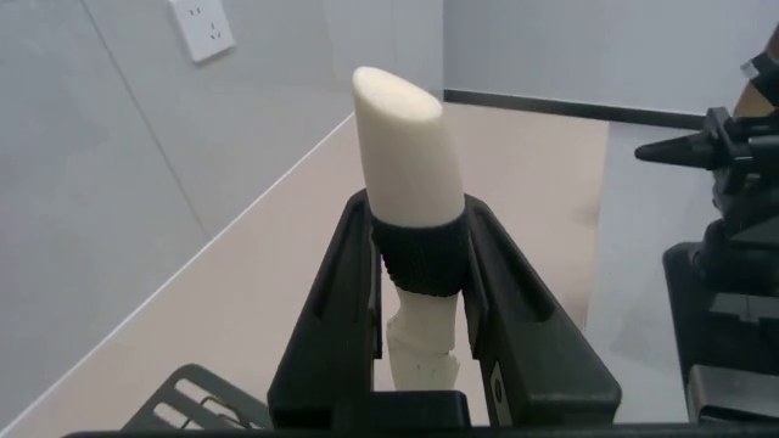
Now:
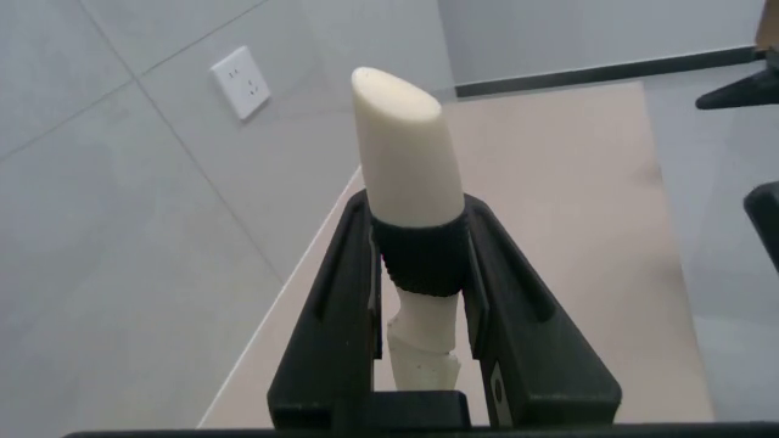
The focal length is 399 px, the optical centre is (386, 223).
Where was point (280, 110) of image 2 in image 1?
[243, 63]
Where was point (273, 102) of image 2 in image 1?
[236, 54]
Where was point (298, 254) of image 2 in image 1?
[233, 214]
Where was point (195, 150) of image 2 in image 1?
[134, 80]
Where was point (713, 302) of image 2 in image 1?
[635, 349]
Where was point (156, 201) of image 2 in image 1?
[76, 121]
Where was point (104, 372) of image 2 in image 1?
out of view
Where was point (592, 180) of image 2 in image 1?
[534, 205]
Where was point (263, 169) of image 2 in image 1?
[210, 119]
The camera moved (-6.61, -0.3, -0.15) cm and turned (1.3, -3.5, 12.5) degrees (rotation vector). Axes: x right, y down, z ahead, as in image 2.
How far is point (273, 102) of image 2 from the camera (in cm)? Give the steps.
Match in image 1: (236, 54)
Lens distortion: small
Corrected for the turn = (236, 54) rotated by (-1.3, 3.5, -12.5) degrees = (233, 101)
Shift in x = 233 − 273 = -40 px
Pixels from centre = 233 − 386 = -153 px
Depth = (focal length × move right − pixels from centre × move ahead) ÷ shift = (399 × (-6.61) − (-153) × (-0.15)) ÷ (-40) = (-2637.39 − 22.95) ÷ (-40) = -2660.34 ÷ (-40) = 66.5 cm
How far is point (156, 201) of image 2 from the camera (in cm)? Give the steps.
Match in image 1: (76, 121)
Lens distortion: small
Corrected for the turn = (76, 121) rotated by (-1.3, 3.5, -12.5) degrees = (101, 198)
Shift in x = 101 − 156 = -55 px
Pixels from centre = 101 − 386 = -285 px
Depth = (focal length × move right − pixels from centre × move ahead) ÷ shift = (399 × (-6.61) − (-285) × (-0.15)) ÷ (-55) = (-2637.39 − 42.75) ÷ (-55) = -2680.14 ÷ (-55) = 48.7 cm
